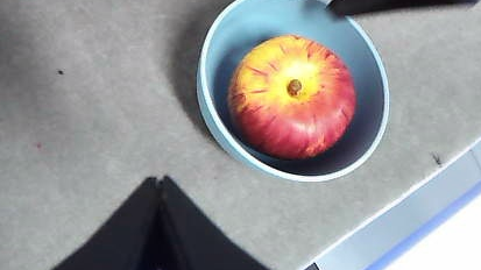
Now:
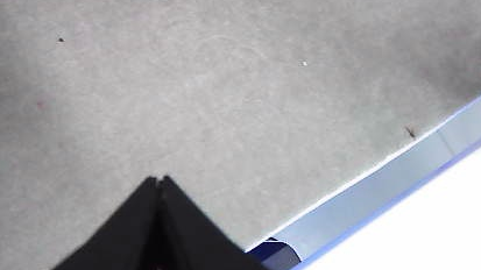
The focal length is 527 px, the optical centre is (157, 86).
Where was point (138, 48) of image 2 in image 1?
[143, 78]
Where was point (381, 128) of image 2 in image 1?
[405, 156]
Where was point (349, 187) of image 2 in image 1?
[372, 223]
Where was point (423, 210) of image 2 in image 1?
[450, 243]
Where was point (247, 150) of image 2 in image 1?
[263, 187]
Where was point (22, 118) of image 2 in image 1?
[21, 161]
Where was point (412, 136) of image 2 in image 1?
[438, 163]
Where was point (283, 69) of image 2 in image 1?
hidden
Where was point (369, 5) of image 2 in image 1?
[391, 19]
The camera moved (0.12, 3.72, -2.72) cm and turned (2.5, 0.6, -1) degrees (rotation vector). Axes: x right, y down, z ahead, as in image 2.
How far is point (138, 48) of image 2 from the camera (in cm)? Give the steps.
Same point in image 1: (143, 78)
Lens distortion: small
With the camera's turn undone = (143, 78) rotated by (-2.5, -0.6, 1) degrees = (137, 101)
Disparity in y = 101 - 48 = 53 px
Pixels from centre = 101 - 86 = 15 px
Depth = (focal length * move down - pixels from centre * move ahead) / disparity = (527 * 3.72 - 15 * (-2.72)) / 53 = (1960.44 - (-40.8)) / 53 = 2001.24 / 53 = 37.8 cm
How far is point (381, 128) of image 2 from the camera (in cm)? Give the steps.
Same point in image 1: (405, 156)
Lens distortion: small
With the camera's turn undone = (405, 156) rotated by (-2.5, -0.6, 1) degrees = (399, 183)
Disparity in y = 183 - 128 = 55 px
Pixels from centre = 183 - 86 = 97 px
Depth = (focal length * move down - pixels from centre * move ahead) / disparity = (527 * 3.72 - 97 * (-2.72)) / 55 = (1960.44 - (-263.84)) / 55 = 2224.28 / 55 = 40.4 cm
